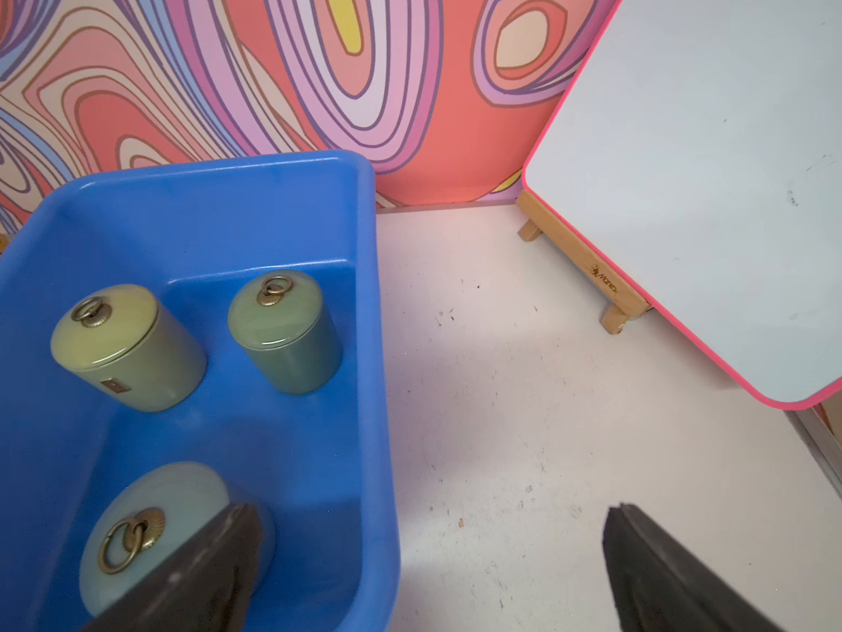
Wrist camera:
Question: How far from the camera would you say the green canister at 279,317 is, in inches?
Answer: It's 11.8 inches away.

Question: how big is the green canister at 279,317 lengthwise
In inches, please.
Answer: Around 4.3 inches, longest side.

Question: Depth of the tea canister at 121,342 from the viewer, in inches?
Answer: It's roughly 11.4 inches from the lens.

